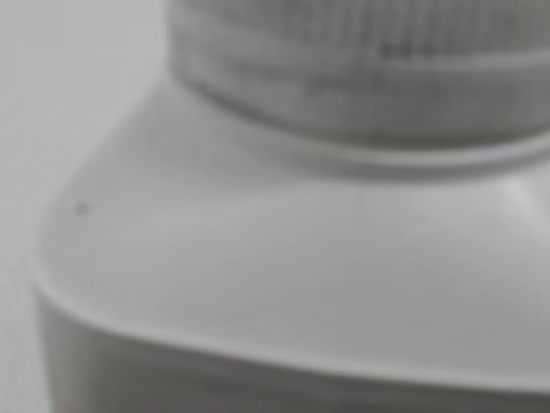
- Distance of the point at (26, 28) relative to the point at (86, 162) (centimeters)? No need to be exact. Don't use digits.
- fourteen centimetres
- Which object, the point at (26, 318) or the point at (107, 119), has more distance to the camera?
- the point at (107, 119)
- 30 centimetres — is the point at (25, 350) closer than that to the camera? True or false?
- true
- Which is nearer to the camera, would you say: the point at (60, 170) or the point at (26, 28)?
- the point at (60, 170)
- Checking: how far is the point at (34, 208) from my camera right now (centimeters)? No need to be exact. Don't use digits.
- twenty-four centimetres
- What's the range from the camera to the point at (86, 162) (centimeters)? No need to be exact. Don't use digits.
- twenty-six centimetres
